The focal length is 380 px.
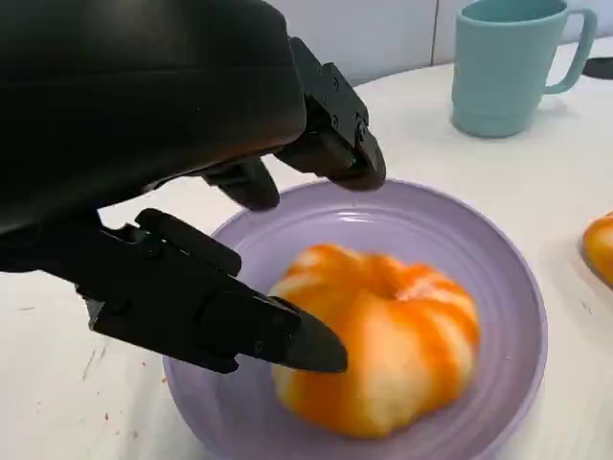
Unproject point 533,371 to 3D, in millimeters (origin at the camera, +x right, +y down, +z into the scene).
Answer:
(98, 62, 164)

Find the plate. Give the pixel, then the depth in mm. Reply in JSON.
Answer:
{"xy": [513, 288], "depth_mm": 203}

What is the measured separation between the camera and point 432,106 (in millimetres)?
398

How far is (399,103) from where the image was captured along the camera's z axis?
41.3 cm

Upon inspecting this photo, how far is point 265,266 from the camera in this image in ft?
0.838

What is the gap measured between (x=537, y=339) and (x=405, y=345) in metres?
0.073

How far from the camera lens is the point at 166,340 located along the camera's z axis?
0.088 metres

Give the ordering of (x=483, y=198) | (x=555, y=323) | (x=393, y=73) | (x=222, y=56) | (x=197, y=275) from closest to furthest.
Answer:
(x=222, y=56) < (x=197, y=275) < (x=555, y=323) < (x=483, y=198) < (x=393, y=73)

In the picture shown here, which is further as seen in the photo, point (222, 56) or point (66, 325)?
point (66, 325)

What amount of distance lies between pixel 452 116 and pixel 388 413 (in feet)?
1.046

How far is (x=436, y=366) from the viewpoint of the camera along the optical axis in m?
0.152

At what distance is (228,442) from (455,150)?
29.0 centimetres

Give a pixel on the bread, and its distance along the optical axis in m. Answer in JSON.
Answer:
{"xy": [384, 346], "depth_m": 0.149}

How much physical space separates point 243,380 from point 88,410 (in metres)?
0.090

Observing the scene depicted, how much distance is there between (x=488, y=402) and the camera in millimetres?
168

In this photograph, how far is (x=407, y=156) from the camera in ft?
1.113

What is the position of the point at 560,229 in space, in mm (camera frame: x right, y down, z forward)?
(170, -1, 255)

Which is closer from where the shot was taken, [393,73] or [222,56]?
[222,56]

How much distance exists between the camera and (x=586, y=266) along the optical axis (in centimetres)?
23.1
